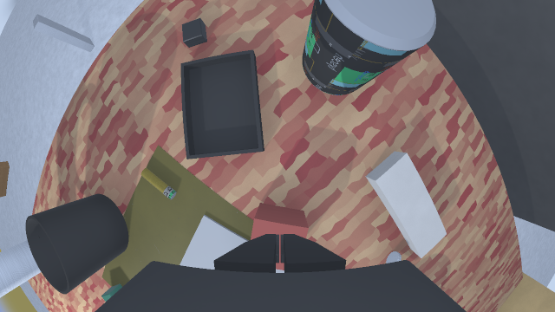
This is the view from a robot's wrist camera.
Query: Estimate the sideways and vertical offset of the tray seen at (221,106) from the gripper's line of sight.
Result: 5.6 cm left and 9.9 cm up to line up with the tray seen at (221,106).
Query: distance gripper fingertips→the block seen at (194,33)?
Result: Around 19.9 cm to the block seen at (194,33).
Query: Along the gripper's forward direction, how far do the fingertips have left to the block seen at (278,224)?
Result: 3.0 cm.
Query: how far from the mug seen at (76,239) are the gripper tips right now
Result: 19.7 cm away.
